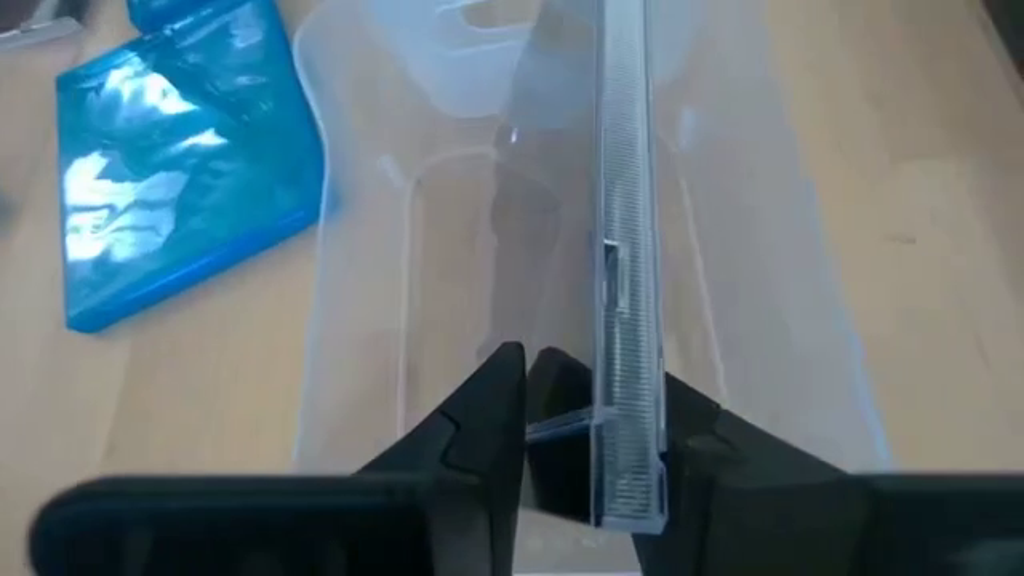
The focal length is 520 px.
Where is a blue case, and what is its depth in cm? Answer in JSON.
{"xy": [189, 162], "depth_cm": 25.6}
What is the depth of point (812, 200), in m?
0.200
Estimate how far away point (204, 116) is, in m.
0.267
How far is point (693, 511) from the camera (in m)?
0.066
